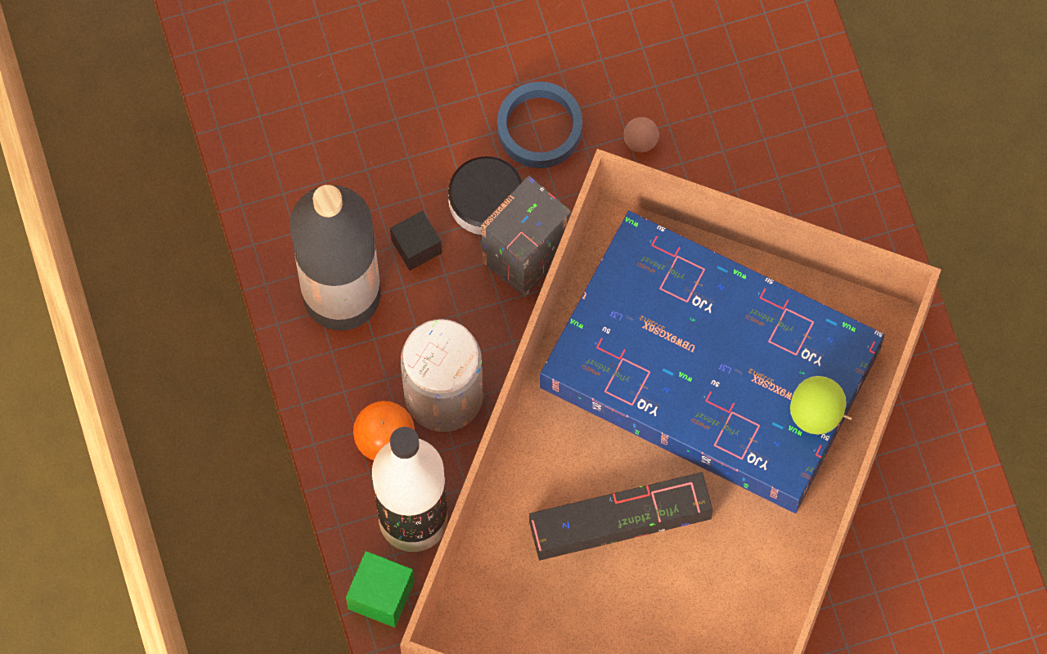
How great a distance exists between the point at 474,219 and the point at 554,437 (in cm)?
26.3

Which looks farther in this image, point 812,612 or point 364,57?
point 364,57

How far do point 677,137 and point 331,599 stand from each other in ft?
3.338

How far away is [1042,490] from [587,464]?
3.556 ft

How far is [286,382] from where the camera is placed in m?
4.459

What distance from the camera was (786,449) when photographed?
4.371 m

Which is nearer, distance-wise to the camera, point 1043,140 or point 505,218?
point 505,218

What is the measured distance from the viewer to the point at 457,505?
428.9cm

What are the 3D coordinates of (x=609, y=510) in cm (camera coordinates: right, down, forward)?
(9.4, 20.0, 436.7)

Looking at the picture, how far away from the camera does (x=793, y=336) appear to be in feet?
14.473

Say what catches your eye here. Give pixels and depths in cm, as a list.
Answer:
- bottle [410, 492]: 420.4 cm

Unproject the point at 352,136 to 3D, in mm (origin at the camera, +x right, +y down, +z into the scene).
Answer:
(-194, -217, 4550)

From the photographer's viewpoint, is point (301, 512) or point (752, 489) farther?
point (301, 512)

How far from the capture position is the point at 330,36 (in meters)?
4.589

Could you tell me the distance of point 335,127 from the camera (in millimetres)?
4554

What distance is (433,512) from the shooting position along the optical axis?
4.284 m

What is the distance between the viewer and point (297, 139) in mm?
4550

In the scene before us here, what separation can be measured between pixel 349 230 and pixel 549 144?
0.390 metres
